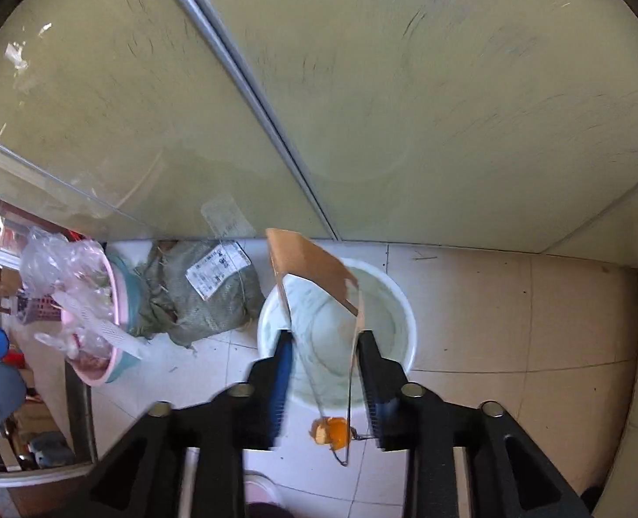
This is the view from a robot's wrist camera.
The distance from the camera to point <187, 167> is 23.2 cm.
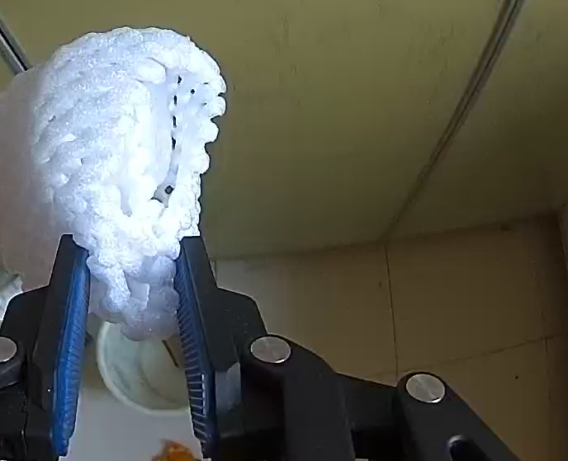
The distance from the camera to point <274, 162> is 46.8 cm.
